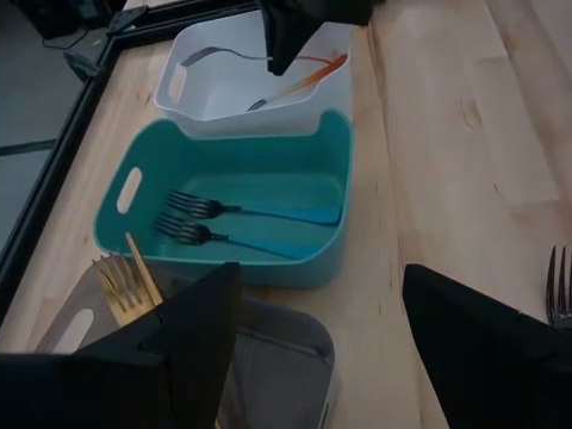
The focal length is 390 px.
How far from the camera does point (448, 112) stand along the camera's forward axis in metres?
0.379

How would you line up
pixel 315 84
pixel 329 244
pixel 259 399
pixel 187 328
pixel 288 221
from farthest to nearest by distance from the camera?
pixel 315 84 > pixel 288 221 > pixel 259 399 > pixel 329 244 > pixel 187 328

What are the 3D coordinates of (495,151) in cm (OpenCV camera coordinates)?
(18.8, -5.6, 34.1)

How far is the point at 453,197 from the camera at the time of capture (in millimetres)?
327

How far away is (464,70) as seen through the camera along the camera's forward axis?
15.99 inches

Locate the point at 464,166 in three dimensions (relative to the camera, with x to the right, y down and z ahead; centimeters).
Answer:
(15.9, -4.3, 34.1)

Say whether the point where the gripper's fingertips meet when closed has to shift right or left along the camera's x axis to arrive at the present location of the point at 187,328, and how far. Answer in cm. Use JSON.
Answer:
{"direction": "left", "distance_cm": 3.0}

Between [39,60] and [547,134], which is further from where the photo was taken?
[39,60]

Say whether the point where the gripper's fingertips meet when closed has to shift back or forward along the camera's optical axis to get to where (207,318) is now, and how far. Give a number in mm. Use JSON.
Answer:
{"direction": "back", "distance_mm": 34}

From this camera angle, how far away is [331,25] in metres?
0.423

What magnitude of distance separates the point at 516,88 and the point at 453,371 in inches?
15.22

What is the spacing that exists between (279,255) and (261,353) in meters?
0.082

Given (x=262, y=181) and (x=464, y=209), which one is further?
(x=262, y=181)

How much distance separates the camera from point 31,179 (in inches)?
75.07

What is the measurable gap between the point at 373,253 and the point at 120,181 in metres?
0.223

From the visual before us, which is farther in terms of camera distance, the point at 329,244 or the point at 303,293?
the point at 303,293

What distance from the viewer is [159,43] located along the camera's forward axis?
0.592 metres

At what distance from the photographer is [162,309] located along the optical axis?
0.248ft

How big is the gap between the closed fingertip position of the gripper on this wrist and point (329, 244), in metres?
0.138

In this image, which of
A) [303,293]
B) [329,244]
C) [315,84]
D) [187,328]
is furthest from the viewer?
[315,84]

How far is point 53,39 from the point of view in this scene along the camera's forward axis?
274.5 cm

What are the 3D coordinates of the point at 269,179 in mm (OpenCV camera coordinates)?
(-16, -34, 379)

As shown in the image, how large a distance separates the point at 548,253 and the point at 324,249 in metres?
0.176

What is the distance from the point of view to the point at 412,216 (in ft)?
1.071

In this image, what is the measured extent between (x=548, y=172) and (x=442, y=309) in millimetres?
304

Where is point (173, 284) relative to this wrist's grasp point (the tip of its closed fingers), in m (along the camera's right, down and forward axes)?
(-0.094, 0.030, 0.171)

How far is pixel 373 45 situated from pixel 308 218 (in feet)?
0.840
